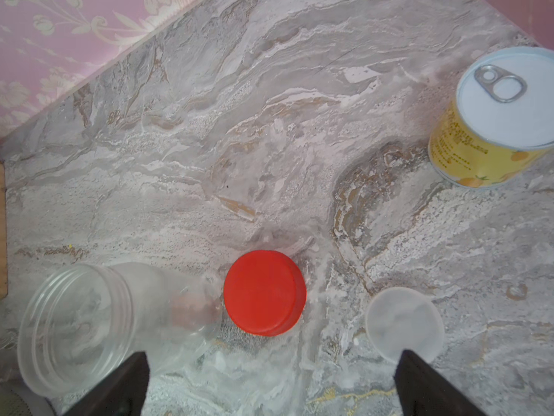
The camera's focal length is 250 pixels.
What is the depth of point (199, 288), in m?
0.258
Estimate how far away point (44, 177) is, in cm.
36.1
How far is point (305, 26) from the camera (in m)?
0.313
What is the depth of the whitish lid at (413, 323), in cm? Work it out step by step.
Physical size ≈ 6.0 cm
Edge pixels: (365, 325), (443, 323)
Size in pixels = √((443 - 365)² + (325 - 323)²) = 78 px
Depth = focal length · physical size / size in pixels = 250 · 6.0 / 78 = 19.2 cm
